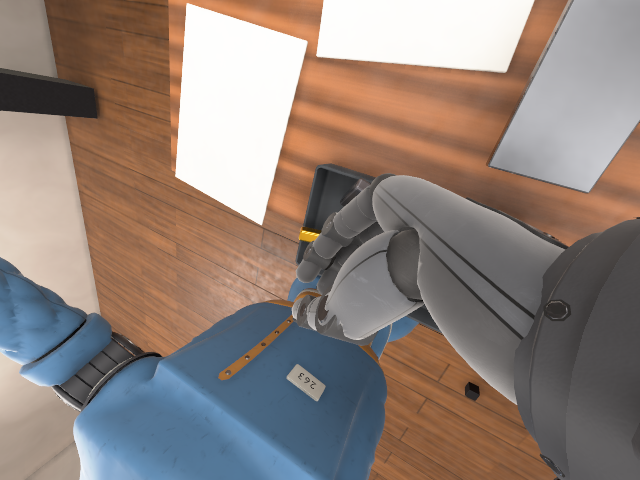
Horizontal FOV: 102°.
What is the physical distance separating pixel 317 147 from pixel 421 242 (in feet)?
1.078

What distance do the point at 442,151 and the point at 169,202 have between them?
5.896 ft

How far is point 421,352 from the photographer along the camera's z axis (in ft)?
4.071

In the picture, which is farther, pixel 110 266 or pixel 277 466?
pixel 110 266

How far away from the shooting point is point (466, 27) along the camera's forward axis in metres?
0.265

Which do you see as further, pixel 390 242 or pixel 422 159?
pixel 422 159

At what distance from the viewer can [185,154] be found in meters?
0.487

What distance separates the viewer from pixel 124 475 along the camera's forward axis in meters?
0.298

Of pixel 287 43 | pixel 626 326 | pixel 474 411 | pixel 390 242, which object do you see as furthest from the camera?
pixel 474 411

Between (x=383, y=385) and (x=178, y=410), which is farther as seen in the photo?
(x=383, y=385)

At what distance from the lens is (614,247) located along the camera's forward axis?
0.149ft

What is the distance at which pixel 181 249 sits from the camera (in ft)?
5.886

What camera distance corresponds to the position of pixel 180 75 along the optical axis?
0.441 m

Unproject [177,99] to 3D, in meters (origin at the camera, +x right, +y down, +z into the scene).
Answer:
(-0.254, -0.251, 0.460)

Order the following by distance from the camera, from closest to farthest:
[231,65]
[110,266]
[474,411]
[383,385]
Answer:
[231,65] → [383,385] → [474,411] → [110,266]

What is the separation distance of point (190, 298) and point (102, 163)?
1174 millimetres

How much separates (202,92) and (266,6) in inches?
6.41

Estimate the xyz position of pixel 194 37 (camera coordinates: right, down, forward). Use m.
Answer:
(-0.196, -0.317, 0.403)

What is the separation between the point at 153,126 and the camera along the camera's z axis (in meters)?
1.544

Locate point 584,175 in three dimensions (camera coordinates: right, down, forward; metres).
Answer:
(0.219, -0.053, 0.213)

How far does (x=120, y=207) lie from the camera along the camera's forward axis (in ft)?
6.418

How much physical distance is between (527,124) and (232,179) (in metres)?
0.408

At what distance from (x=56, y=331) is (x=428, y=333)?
4.083 ft
